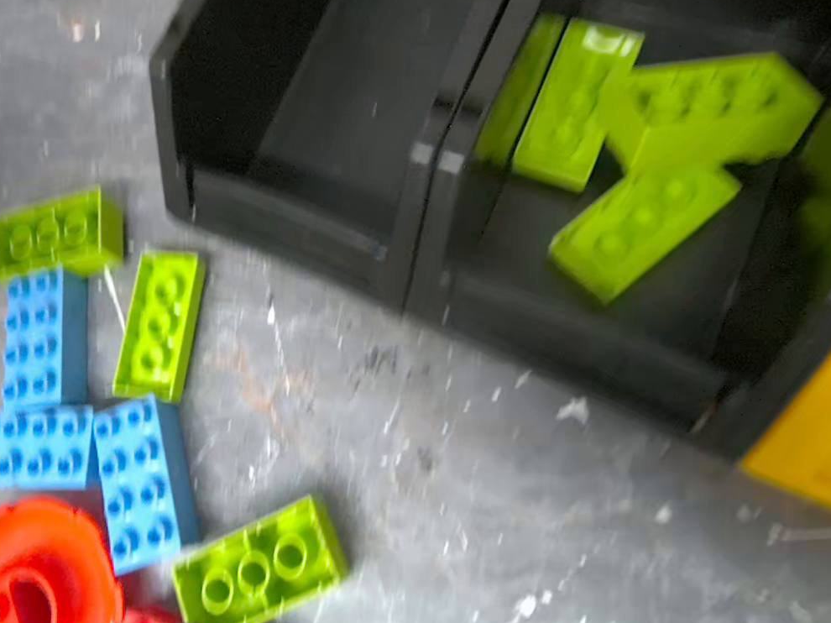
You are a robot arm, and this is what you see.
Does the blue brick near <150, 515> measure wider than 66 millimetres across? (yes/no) No.
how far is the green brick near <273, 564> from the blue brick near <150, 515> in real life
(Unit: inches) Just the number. 2.3
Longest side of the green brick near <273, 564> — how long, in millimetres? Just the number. 68
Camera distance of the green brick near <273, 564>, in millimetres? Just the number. 223
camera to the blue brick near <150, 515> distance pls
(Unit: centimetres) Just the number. 23.8
